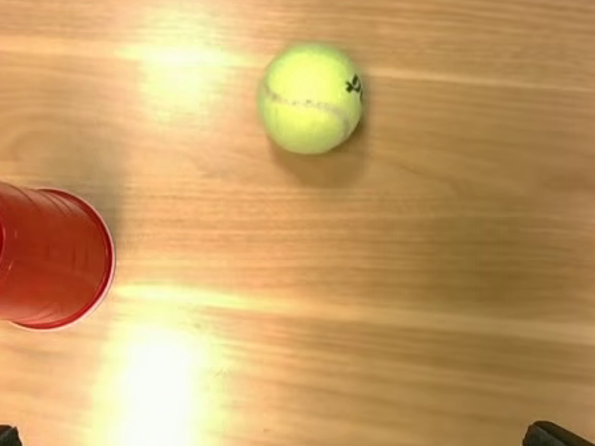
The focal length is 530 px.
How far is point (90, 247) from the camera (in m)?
0.322
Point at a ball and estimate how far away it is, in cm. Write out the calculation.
Location: (309, 93)
Opposite edges: (310, 44), (310, 153)
Apparent span = 153 − 44 = 109 px
Actual span ≈ 6.0 cm
Distance from the camera = focal length × actual span ÷ apparent span = 530 × 6.0 ÷ 109 = 29.2 cm
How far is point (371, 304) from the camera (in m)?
0.342
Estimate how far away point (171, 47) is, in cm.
35.5
